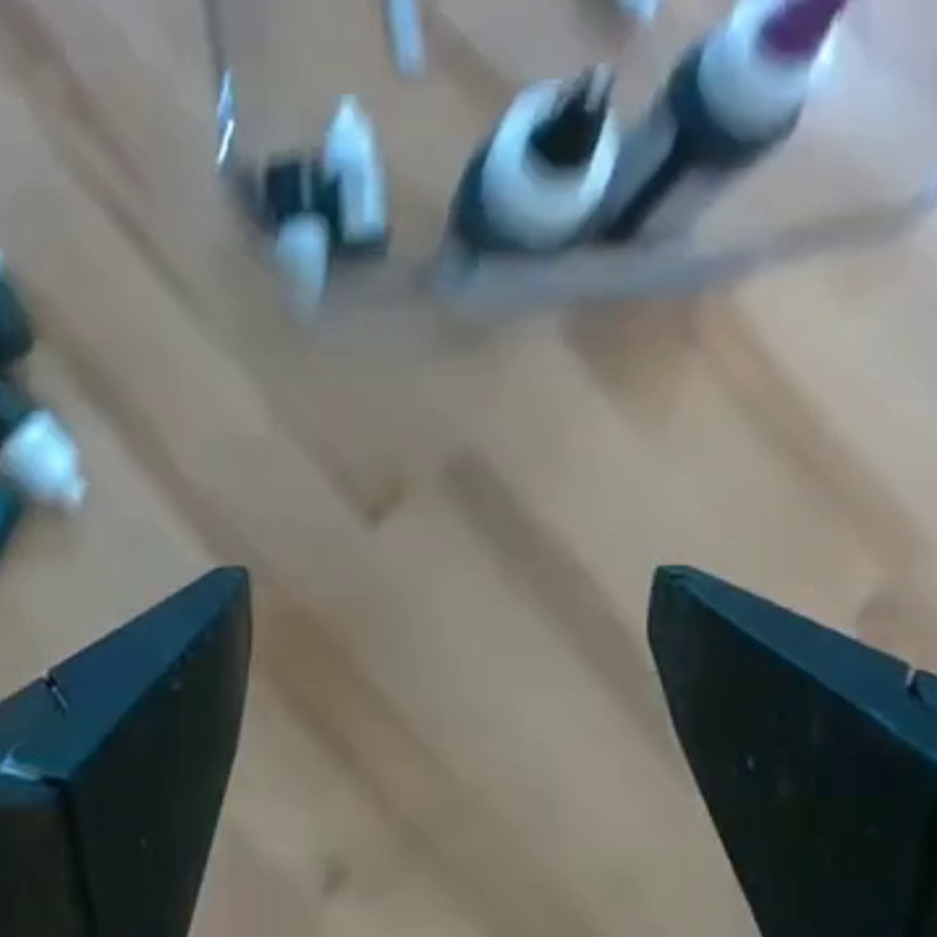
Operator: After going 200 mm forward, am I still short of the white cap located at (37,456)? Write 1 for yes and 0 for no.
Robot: 0
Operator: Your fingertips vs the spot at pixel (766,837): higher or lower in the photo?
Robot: higher
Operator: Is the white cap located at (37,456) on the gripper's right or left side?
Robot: left
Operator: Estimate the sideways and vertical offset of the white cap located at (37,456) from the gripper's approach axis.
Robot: left: 114 mm / down: 28 mm
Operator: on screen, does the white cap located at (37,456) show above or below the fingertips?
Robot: above
